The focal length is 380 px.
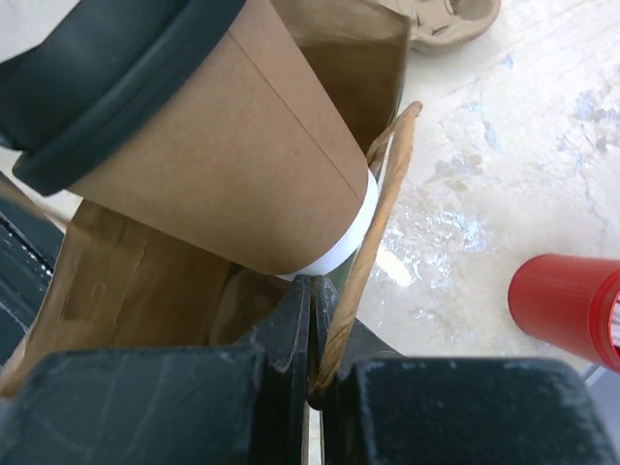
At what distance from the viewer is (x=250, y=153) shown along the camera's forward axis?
0.330 feet

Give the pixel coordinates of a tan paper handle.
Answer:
(387,194)

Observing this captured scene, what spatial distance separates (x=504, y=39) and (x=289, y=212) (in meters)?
0.471

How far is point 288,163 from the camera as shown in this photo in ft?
0.361

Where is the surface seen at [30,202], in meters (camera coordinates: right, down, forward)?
(-0.333, -0.041, 0.436)

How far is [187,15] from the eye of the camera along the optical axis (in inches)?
2.96

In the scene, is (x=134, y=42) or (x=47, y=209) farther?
(x=47, y=209)

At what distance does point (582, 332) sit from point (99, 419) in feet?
1.347

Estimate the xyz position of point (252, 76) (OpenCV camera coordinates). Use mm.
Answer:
(-16, -39, 92)

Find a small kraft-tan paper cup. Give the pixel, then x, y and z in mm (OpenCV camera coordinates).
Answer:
[242,165], at (-20, -19, 101)

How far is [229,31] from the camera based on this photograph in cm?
8.4

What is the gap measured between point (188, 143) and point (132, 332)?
0.149 metres

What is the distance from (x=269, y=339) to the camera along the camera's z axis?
0.086m

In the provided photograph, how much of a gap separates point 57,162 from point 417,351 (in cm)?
43.9

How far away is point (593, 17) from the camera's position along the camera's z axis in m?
0.460

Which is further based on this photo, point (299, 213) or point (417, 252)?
point (417, 252)

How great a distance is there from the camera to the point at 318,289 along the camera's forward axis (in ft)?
0.421

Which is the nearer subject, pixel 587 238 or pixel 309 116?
pixel 309 116

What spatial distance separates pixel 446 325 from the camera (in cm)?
45.6
